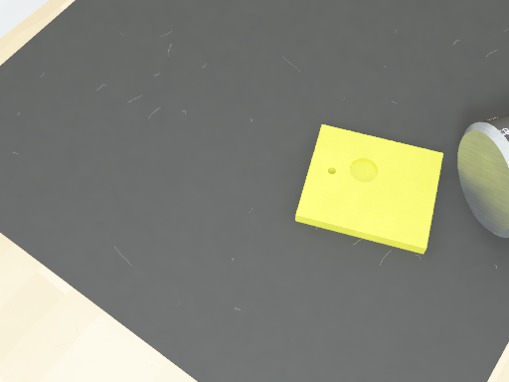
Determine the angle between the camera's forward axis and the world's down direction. 28°
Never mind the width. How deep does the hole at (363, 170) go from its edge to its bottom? 0.2 inches
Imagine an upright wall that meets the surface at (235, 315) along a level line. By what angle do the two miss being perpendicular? 0°
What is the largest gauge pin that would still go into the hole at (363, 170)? 0.7 inches
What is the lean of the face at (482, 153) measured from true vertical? 0°
